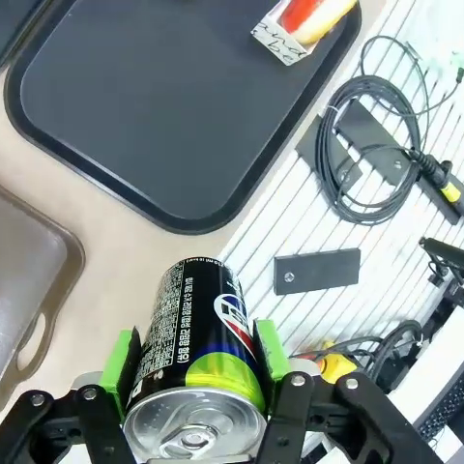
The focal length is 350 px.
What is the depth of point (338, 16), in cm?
22.4
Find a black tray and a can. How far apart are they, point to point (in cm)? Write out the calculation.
Black tray: at (156, 96), depth ≈ 30.8 cm
Can: at (196, 400), depth ≈ 9.5 cm
Difference in the image plane ≈ 19.2 cm
Depth difference = 30.8 - 9.5 = 21.3 cm
Distance = √(difference in the image plane² + depth difference²) = √(19.2² + 21.3²) = 28.7 cm
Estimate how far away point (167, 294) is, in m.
0.150
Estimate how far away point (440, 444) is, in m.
0.703
